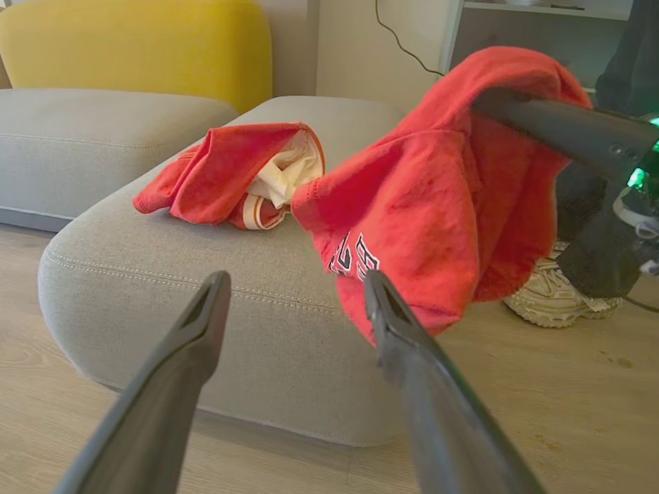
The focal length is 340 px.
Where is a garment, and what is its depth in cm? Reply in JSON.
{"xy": [231, 178], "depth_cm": 39.9}
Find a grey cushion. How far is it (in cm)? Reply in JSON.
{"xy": [127, 263], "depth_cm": 42.5}
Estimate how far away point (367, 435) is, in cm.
44.8
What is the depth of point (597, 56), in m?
1.194
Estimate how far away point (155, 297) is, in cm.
41.4
